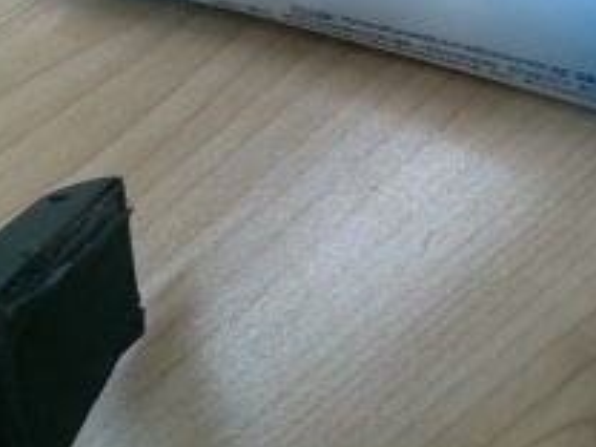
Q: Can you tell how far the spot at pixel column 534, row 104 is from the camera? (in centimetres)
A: Looks like 12.7 cm.
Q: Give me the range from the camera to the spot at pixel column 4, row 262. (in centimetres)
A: Around 7.3 cm.
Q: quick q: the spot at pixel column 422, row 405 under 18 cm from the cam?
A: yes
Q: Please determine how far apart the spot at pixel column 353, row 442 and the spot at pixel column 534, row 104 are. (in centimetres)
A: Around 7.7 cm.
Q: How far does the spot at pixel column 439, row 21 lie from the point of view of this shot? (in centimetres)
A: Looks like 11.3 cm.
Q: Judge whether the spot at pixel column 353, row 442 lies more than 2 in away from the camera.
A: yes
